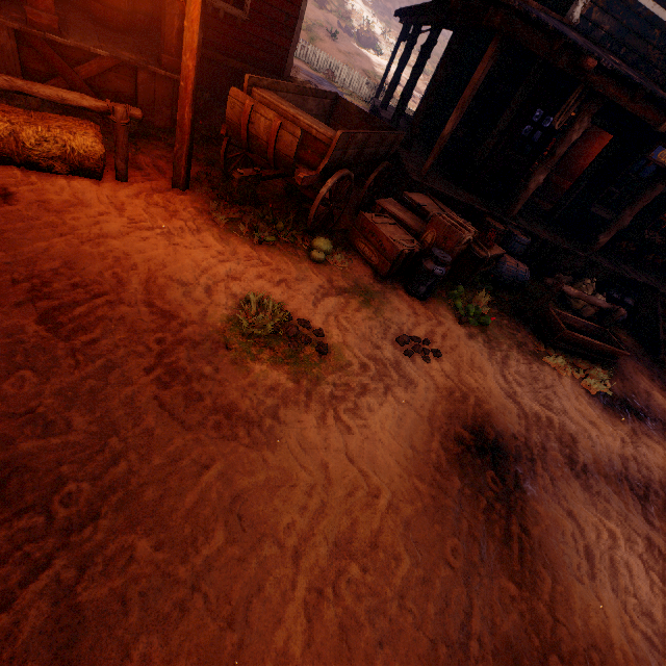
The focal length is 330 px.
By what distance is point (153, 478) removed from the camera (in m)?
2.29

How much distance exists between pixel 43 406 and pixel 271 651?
2170 millimetres

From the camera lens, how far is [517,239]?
701cm

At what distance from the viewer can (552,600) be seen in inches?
109

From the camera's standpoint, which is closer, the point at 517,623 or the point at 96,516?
the point at 96,516

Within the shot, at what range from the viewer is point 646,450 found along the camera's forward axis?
4.95 metres

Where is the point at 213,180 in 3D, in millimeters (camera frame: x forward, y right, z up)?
(5523, -1976, 2529)

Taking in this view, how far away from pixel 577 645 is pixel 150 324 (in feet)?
14.6

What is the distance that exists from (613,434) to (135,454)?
6.10 metres

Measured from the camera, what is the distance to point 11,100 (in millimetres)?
4738

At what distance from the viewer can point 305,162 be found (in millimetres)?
4895

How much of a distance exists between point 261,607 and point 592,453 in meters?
4.52

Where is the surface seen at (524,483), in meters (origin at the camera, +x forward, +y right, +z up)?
(3.57, 2.06, -1.61)

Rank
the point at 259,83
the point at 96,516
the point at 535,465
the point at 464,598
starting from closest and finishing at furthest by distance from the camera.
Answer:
1. the point at 96,516
2. the point at 464,598
3. the point at 535,465
4. the point at 259,83

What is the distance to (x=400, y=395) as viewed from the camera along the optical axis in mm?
3758

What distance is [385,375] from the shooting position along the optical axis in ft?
12.8

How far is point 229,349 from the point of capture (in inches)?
130

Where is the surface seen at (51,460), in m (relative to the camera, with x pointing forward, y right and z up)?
(2.15, -1.82, -0.82)

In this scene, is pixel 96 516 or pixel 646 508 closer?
pixel 96 516

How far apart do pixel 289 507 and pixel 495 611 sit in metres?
1.77

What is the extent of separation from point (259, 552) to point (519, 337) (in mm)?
5447

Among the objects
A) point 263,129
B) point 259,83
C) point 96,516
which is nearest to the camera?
point 96,516
